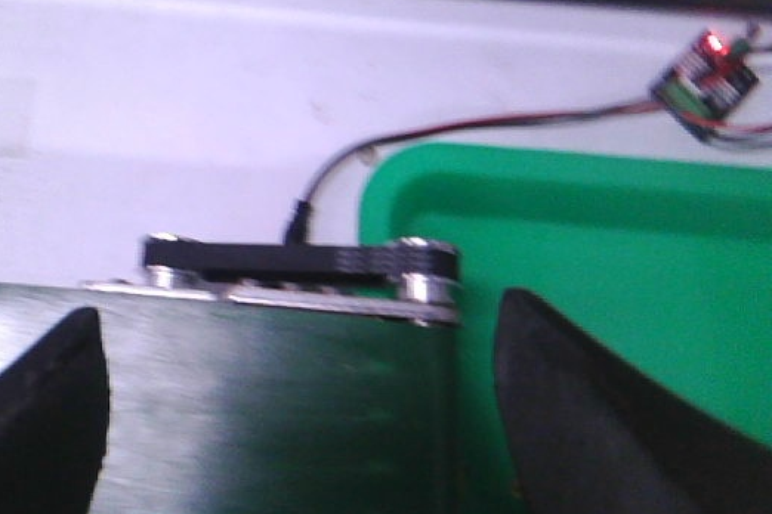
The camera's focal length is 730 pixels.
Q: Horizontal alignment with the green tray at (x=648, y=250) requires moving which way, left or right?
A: Right, judging by the image.
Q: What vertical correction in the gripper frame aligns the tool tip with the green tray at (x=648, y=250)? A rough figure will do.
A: It's 8 cm down.
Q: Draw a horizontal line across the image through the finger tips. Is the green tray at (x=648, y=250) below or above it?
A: In the image, the green tray at (x=648, y=250) is above the finger tips.
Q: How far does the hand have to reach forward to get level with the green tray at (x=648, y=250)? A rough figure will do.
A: About 19 cm along the axis.
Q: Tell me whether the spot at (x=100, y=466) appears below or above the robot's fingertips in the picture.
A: The spot at (x=100, y=466) appears below the robot's fingertips in the picture.
